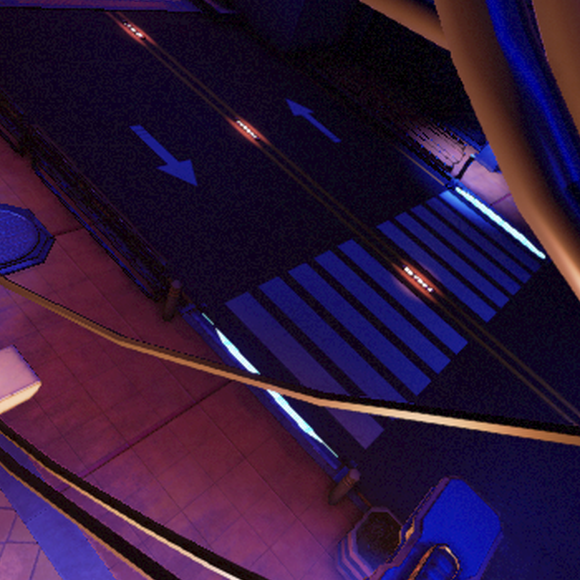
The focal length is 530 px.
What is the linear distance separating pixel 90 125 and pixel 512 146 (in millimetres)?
16631

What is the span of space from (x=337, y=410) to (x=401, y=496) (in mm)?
2154

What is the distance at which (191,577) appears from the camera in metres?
8.65

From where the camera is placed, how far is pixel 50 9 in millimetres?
19265

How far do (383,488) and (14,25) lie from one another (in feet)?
58.6

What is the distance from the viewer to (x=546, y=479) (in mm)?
12025

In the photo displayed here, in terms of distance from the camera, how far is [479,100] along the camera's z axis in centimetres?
72

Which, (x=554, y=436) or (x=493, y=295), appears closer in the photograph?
(x=554, y=436)

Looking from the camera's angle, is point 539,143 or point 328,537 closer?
point 539,143

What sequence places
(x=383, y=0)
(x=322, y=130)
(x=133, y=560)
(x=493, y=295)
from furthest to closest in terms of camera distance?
(x=322, y=130) → (x=493, y=295) → (x=383, y=0) → (x=133, y=560)

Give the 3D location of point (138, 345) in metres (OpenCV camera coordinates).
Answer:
(-0.53, 0.19, 2.03)

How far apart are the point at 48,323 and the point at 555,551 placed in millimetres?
11172

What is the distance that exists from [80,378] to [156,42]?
1487 cm

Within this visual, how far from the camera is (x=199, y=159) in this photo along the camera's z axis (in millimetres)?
16120

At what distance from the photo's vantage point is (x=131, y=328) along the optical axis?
444 inches

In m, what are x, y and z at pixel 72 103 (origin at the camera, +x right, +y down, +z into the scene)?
(-6.19, -5.47, 16.01)

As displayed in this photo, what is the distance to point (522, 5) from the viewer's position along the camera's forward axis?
2.22 feet

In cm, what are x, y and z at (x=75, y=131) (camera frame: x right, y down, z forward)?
(-576, -441, 1520)

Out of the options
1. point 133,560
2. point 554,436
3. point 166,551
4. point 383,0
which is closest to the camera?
point 554,436

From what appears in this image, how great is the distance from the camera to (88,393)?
10130 millimetres

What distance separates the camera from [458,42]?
706mm

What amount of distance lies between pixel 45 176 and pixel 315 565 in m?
10.5

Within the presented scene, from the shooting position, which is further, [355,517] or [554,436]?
[355,517]
